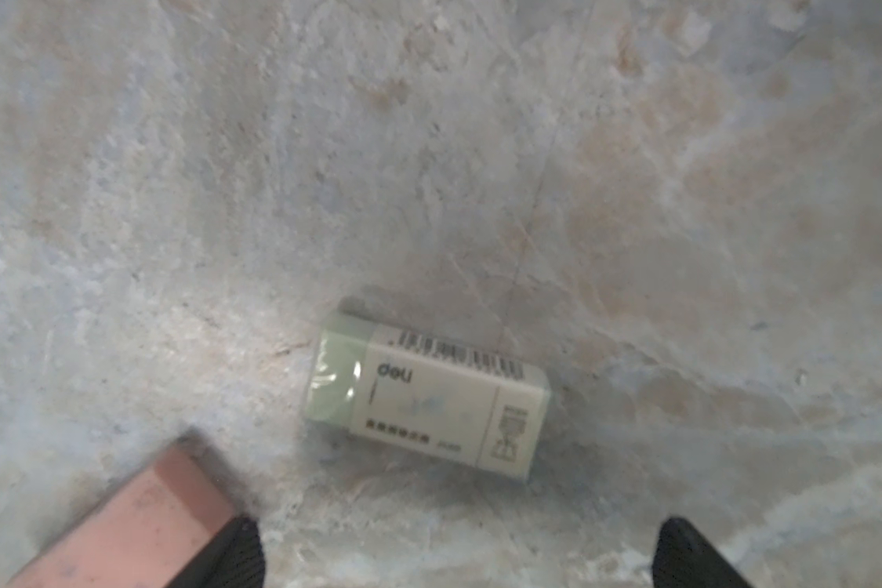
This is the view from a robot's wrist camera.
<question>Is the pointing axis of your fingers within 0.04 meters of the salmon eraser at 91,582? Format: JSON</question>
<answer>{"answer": false}</answer>
